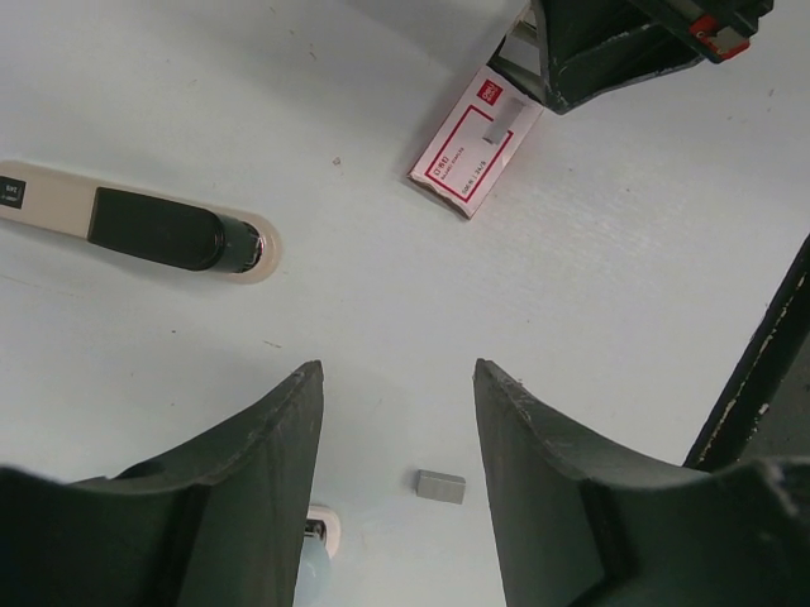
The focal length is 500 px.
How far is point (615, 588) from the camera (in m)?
0.054
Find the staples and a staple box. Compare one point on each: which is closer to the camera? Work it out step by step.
Staples: pixel (441, 486), depth ≈ 27.5 cm
Staple box: pixel (475, 146), depth ≈ 24.7 cm
Compare the depths: 24.7 < 27.5
Closer: staple box
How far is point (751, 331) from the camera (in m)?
0.266
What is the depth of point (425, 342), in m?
0.269
